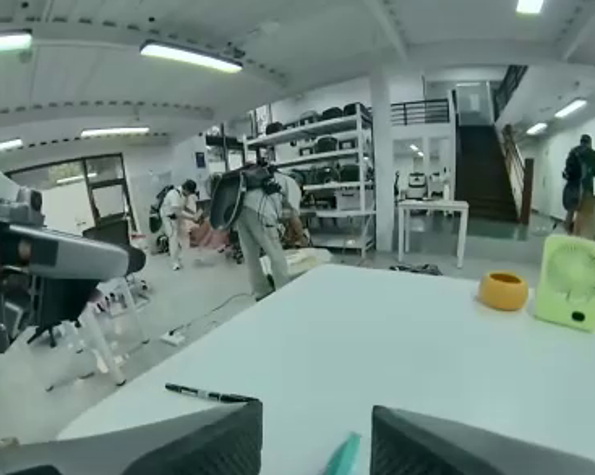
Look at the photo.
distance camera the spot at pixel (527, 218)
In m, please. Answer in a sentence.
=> The spot at pixel (527, 218) appears at a camera distance of 3.576 m.
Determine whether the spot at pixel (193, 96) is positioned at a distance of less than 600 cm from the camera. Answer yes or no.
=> yes
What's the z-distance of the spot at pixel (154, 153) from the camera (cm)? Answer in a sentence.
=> Measured from the camera, the spot at pixel (154, 153) is 541.3 cm away.
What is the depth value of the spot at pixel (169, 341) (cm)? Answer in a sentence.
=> Measured from the camera, the spot at pixel (169, 341) is 168.3 cm away.
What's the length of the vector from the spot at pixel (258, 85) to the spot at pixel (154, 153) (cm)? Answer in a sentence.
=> The segment joining the spot at pixel (258, 85) and the spot at pixel (154, 153) has a length of 311.0 cm.
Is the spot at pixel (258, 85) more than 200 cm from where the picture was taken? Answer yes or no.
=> yes
